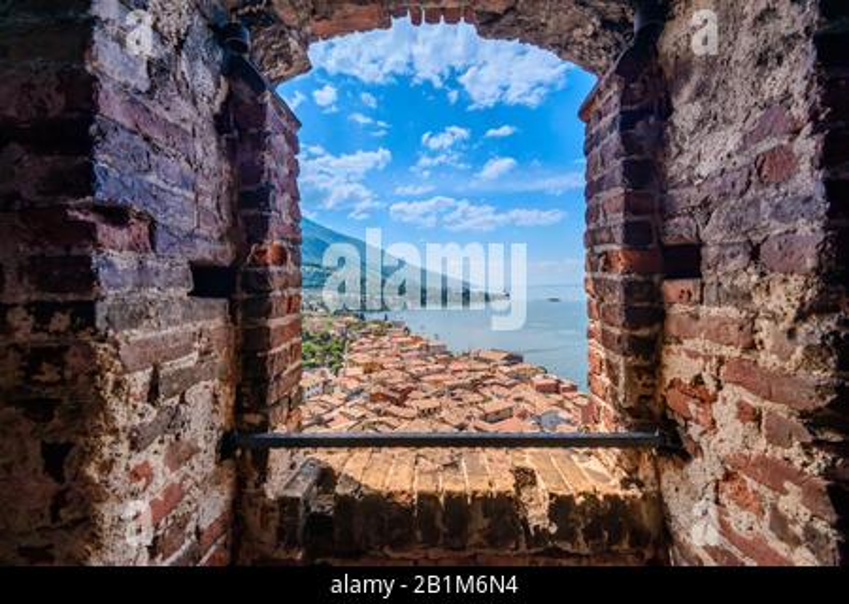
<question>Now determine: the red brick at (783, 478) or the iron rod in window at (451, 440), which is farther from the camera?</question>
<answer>the iron rod in window</answer>
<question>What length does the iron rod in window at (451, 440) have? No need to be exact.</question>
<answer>1023mm</answer>
